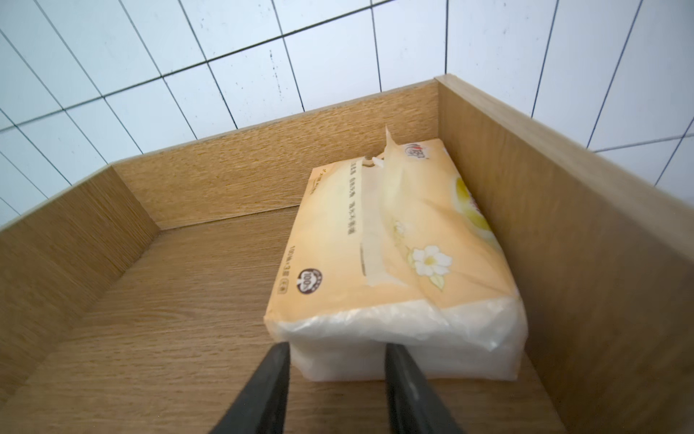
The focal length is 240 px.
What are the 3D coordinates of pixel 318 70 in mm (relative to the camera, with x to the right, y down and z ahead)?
(-20, -136, 241)

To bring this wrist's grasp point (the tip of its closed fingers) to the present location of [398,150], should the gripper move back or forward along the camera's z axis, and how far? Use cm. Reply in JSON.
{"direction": "forward", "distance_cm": 6.6}

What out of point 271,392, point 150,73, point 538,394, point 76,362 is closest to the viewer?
point 271,392

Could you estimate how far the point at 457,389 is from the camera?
0.332 ft

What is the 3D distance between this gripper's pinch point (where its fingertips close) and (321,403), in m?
0.04

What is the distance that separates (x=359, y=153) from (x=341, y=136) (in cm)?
2.1

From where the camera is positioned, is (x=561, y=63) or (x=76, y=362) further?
(x=561, y=63)

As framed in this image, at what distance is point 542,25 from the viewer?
0.21 m

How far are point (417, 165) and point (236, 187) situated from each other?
0.574 ft

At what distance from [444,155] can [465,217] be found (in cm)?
6.0

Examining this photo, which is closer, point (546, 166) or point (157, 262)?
point (546, 166)

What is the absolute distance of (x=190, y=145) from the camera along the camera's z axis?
221 millimetres

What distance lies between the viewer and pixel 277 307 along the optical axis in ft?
0.30

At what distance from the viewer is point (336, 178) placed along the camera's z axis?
157 mm

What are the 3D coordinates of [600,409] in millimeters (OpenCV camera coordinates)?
(77, 53, 72)

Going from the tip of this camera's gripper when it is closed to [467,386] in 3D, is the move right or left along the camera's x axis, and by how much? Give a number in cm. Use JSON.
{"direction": "right", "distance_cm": 5.3}

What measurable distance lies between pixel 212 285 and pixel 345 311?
0.15 meters

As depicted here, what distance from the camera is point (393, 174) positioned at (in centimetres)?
13.9

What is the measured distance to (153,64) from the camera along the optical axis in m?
0.25

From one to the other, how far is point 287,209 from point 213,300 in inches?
4.02

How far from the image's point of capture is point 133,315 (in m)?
0.19

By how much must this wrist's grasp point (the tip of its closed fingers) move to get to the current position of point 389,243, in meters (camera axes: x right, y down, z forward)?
(0.020, -0.041, 0.006)

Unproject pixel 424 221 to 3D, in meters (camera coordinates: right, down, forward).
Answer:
(0.037, 0.002, 0.105)

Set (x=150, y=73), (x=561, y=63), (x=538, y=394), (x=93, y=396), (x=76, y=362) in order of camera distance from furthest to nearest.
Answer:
(x=150, y=73) → (x=561, y=63) → (x=76, y=362) → (x=93, y=396) → (x=538, y=394)

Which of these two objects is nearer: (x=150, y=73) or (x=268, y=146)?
(x=268, y=146)

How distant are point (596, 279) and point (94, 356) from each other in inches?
10.59

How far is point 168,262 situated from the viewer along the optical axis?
0.759 ft
